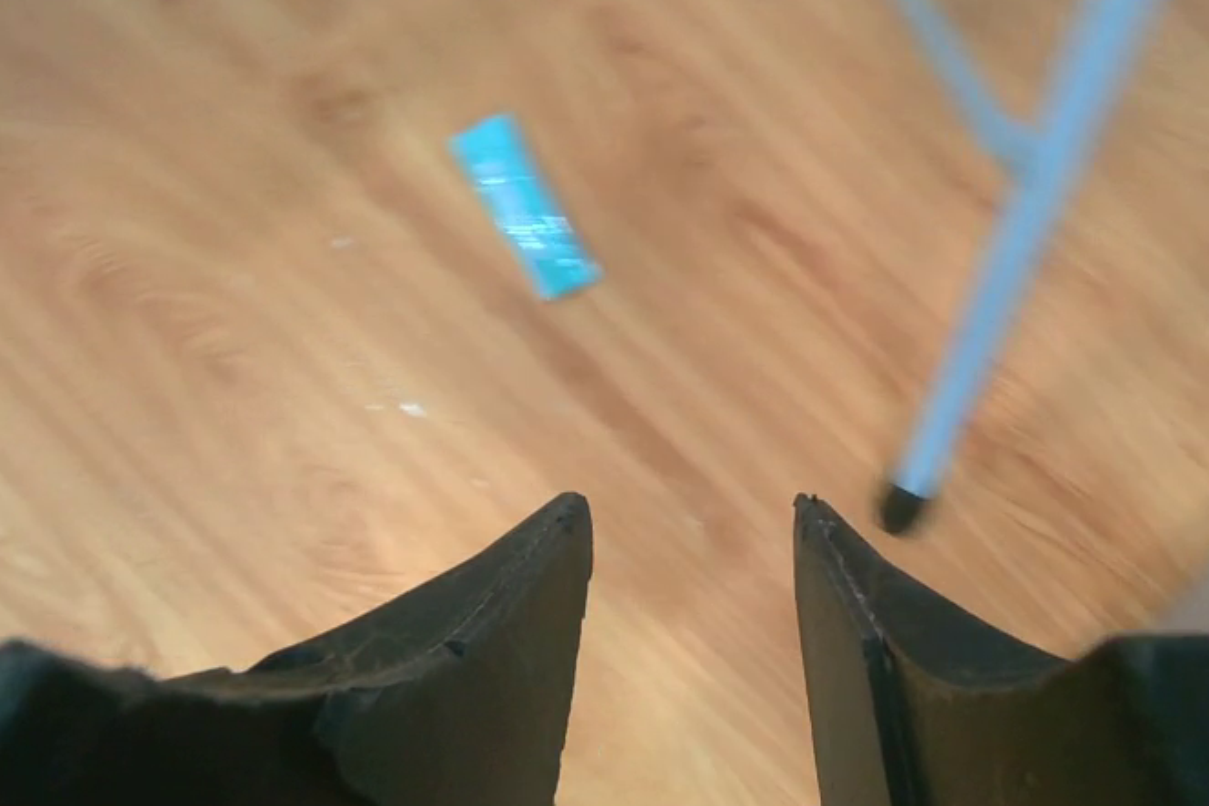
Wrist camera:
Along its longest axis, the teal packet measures 7.6 cm.
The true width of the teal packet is 2.4 cm.
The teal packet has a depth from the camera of 30.8 cm.
